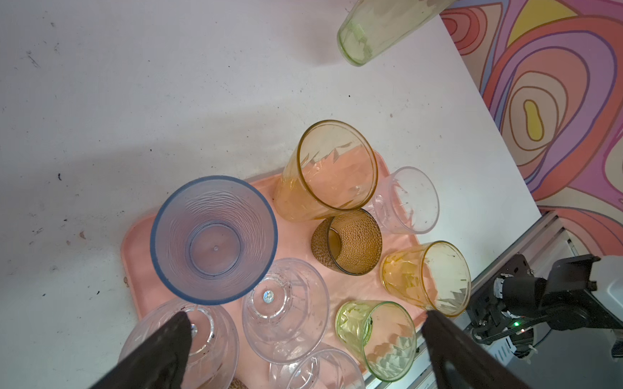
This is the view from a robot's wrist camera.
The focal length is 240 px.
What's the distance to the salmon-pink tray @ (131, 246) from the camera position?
Measured from the camera, the salmon-pink tray @ (131, 246) is 0.259 meters away.
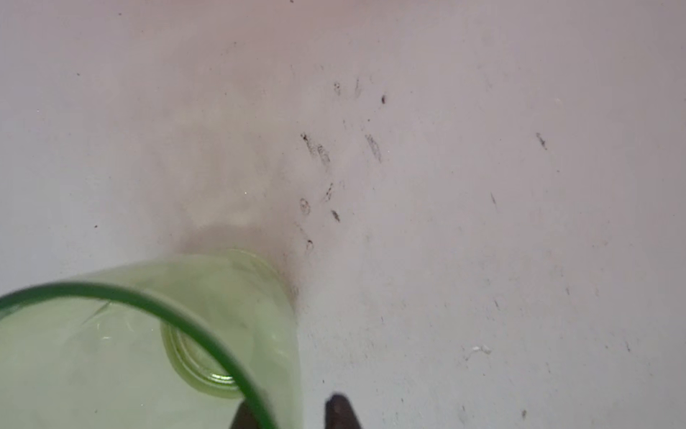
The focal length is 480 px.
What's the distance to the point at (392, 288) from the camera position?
Measured from the camera, the point at (392, 288) is 0.229 meters away.
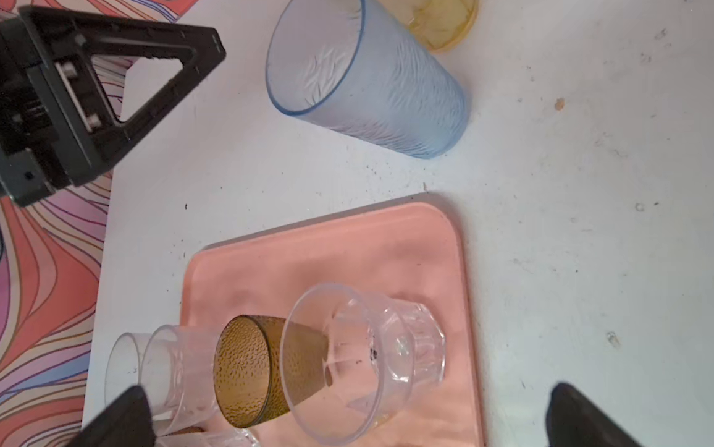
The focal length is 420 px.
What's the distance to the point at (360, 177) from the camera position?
Measured from the camera, the point at (360, 177) is 0.379 meters away.
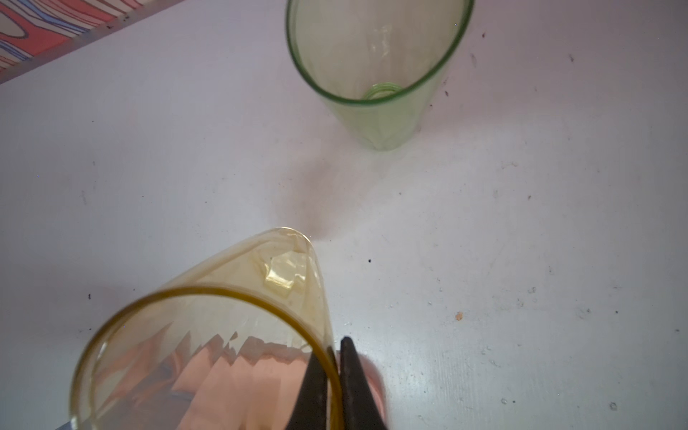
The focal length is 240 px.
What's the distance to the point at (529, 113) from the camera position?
Measured from the camera, the point at (529, 113) is 0.208 meters away.
